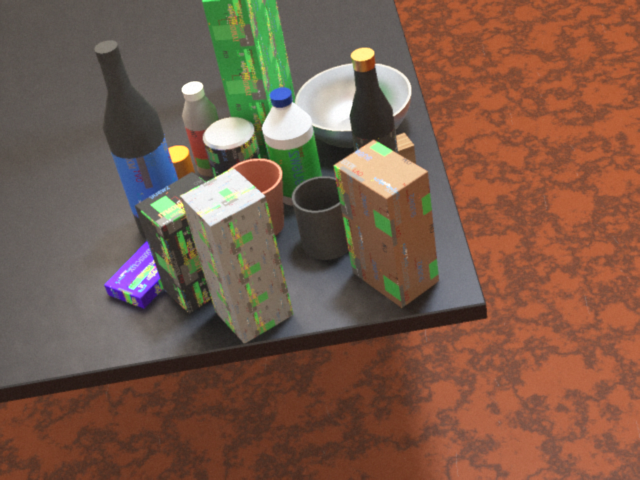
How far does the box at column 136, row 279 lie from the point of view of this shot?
1.43 meters

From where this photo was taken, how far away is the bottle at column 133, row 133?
1.39 meters

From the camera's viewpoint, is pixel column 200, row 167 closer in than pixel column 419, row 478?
yes

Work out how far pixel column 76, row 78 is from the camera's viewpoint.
1.88 meters

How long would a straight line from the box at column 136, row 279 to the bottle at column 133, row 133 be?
0.20 meters

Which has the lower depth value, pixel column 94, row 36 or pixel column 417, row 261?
pixel column 417, row 261

